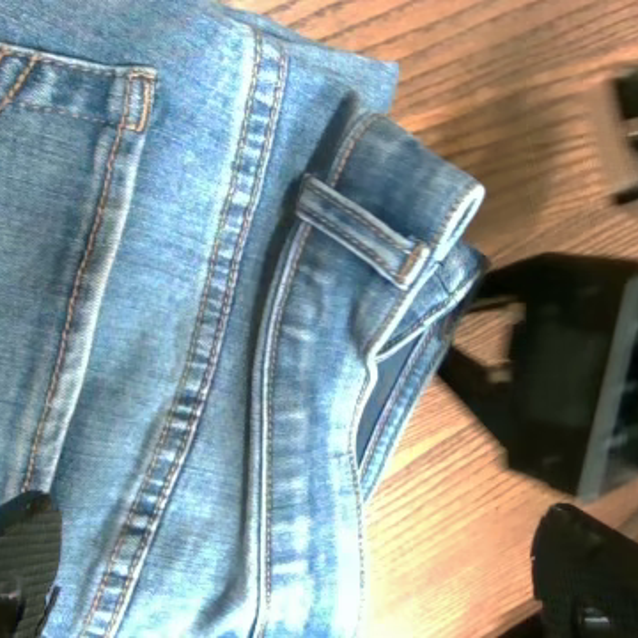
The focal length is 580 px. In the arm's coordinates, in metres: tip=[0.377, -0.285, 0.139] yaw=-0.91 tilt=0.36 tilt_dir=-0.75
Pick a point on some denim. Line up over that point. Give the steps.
Denim: at (108, 268)
Spot straight below the gripper: (191, 318)
Offset right in the picture ≈ -0.022 m
Offset up in the picture ≈ 0.019 m
Picture right, in the arm's axes = (cos(yaw), sin(yaw)) = (cos(-0.91), sin(-0.91)) = (0.614, -0.790)
Picture up, in the arm's axes = (-sin(yaw), cos(yaw)) = (0.790, 0.614)
Move = offset right × picture right + offset up × picture up = -0.022 × (0.614, -0.790) + 0.019 × (0.790, 0.614) = (0.002, 0.029) m
Target = tip + move = (0.377, -0.285) + (0.002, 0.029) = (0.379, -0.256) m
Length of the move = √(0.002² + 0.029²) = 0.029 m
Already lined up (within 0.02 m)? 0.029 ≥ 0.02, so no
